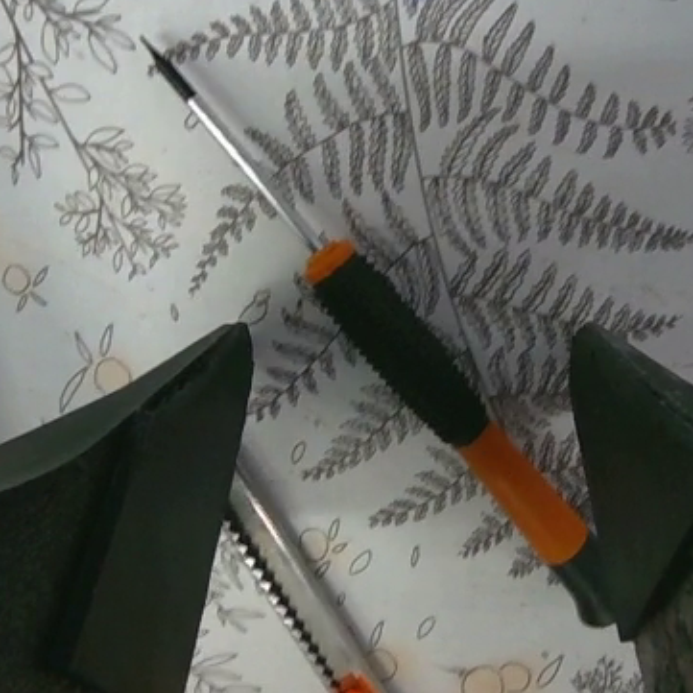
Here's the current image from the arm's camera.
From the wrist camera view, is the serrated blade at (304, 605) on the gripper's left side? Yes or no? yes
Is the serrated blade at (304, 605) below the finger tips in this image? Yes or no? yes
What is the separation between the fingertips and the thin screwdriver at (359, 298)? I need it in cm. approx. 1.6 centimetres
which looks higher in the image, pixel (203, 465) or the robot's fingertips the robot's fingertips
